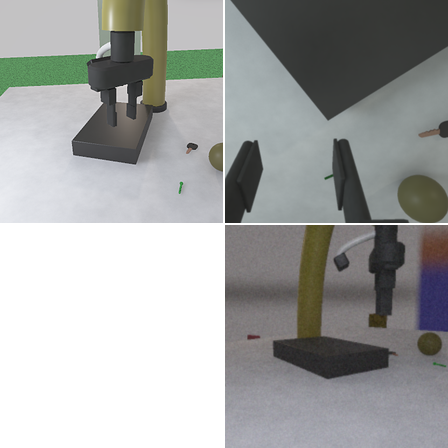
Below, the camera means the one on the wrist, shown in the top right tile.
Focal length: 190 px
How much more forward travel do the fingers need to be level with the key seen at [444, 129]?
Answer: Measured along the approach axis, the fingertips are short of the key seen at [444, 129] by 0.106 meters.
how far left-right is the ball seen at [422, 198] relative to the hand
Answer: Lining my fingers up with the ball seen at [422, 198] takes a sideways move of 0.148 meters right.
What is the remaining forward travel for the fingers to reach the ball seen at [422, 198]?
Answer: The approach depth from the fingertips to the ball seen at [422, 198] is about 0.060 meters.
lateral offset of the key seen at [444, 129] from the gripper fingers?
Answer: The lateral shift required before the jaws line up with the key seen at [444, 129] is 0.178 meters right.
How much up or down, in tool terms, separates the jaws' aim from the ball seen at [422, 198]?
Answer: In the gripper frame, the vertical correction needed to align with the ball seen at [422, 198] is 0.127 meters down.
